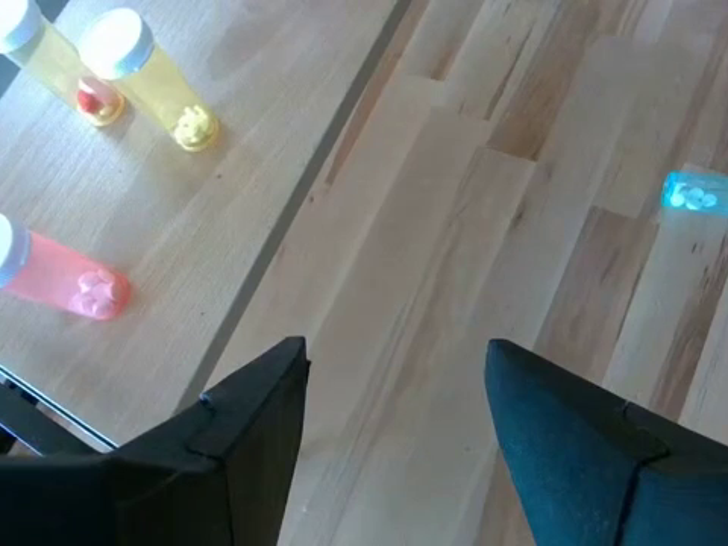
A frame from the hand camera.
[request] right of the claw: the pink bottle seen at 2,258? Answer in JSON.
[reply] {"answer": false}
